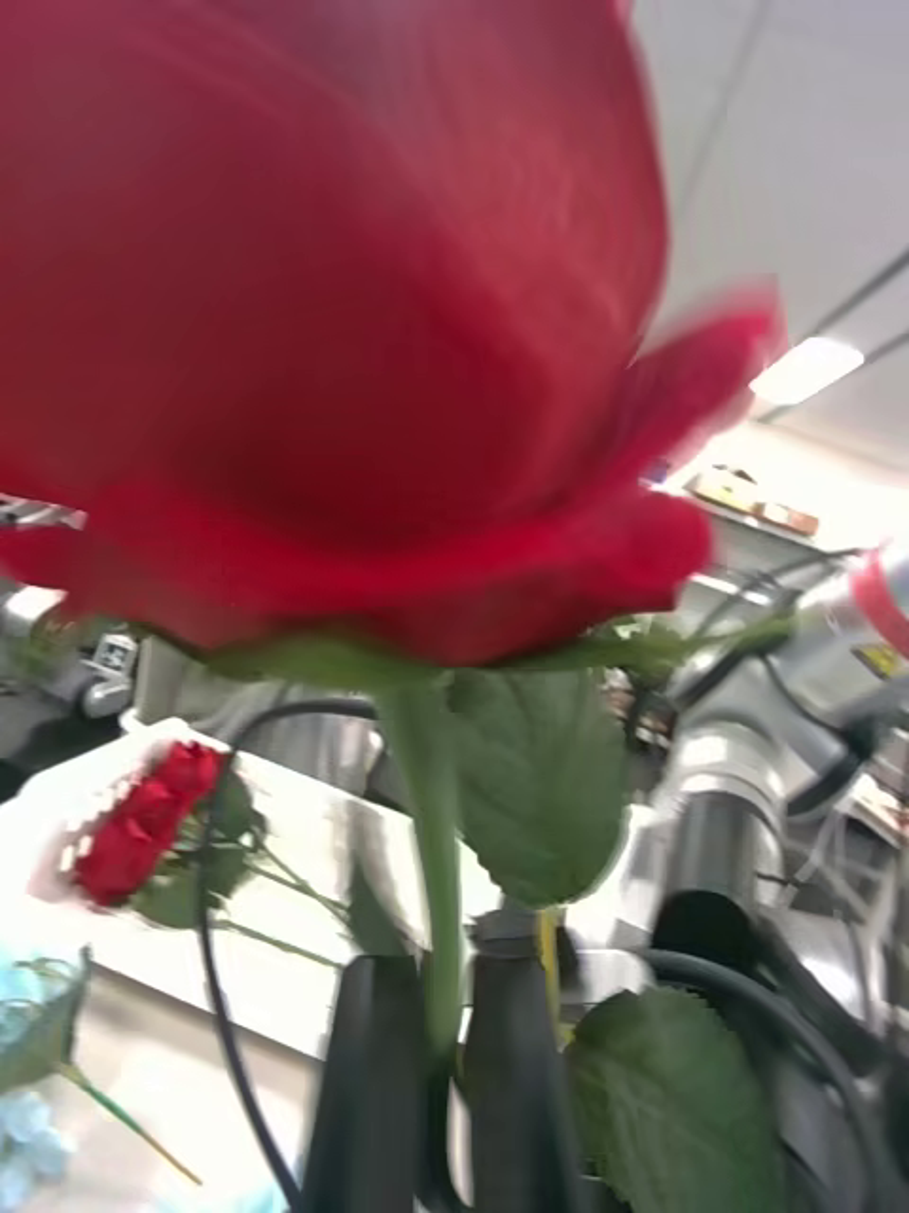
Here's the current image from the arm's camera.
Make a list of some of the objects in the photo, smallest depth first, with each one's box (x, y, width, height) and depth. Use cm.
light blue flower: [19, 1128, 55, 55], 42.8 cm
light blue flower: [157, 1186, 131, 27], 44.6 cm

